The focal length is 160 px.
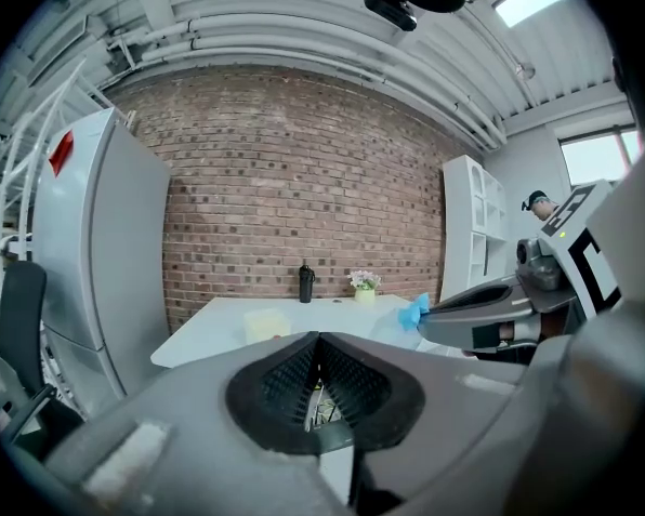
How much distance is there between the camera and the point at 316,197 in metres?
0.959

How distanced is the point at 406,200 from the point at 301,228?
2.777 ft

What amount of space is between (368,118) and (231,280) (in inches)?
60.16

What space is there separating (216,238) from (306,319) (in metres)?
0.665

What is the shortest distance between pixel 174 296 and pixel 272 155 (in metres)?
1.053

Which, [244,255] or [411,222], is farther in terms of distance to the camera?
[411,222]

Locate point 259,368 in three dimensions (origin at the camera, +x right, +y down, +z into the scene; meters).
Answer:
(-0.024, 0.043, 0.054)

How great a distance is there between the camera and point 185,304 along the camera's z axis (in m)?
0.785

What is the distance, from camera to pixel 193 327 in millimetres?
479

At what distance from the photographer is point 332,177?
977 millimetres

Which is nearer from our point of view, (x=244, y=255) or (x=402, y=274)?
(x=244, y=255)

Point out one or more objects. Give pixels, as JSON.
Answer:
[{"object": "tall grey cabinet", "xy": [102, 262]}]

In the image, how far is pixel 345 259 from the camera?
104.4 centimetres

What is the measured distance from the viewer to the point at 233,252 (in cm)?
85.0

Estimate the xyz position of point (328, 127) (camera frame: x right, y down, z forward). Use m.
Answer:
(0.049, -0.903, 0.940)

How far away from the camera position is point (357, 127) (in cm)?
99.9

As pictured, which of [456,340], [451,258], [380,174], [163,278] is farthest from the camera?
[451,258]

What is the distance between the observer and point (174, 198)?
72.0cm
